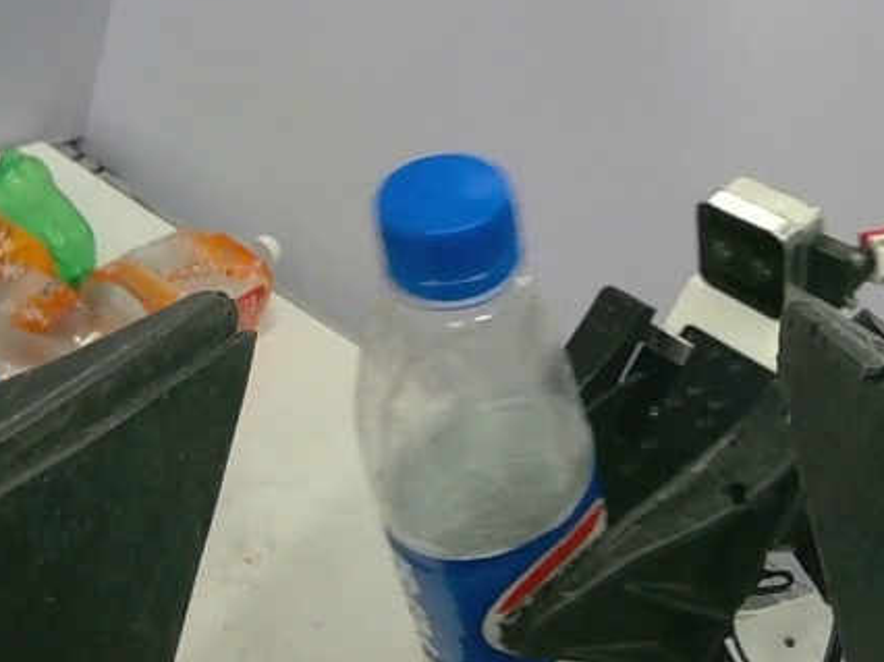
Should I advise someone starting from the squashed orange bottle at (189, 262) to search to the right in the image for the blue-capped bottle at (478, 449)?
yes
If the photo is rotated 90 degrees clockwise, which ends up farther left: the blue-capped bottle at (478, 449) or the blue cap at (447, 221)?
the blue-capped bottle
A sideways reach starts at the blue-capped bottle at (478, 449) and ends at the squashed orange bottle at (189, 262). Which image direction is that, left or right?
left
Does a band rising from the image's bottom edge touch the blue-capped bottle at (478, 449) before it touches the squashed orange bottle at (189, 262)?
yes
